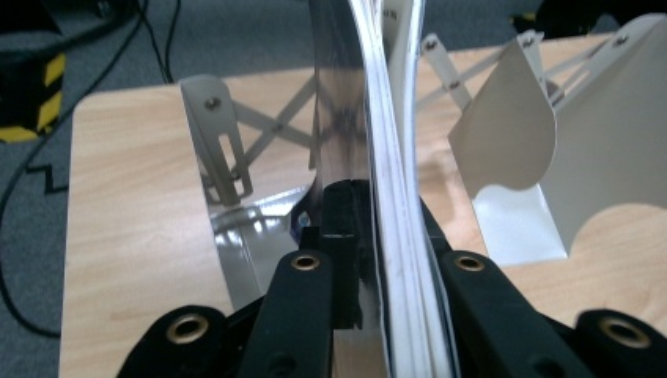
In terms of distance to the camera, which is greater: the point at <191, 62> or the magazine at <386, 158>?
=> The point at <191, 62>
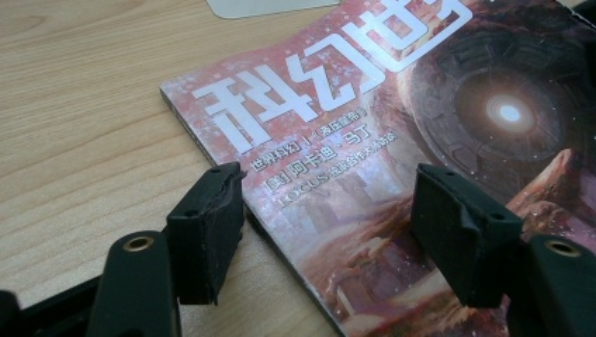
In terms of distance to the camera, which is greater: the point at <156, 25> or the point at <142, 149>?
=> The point at <156, 25>
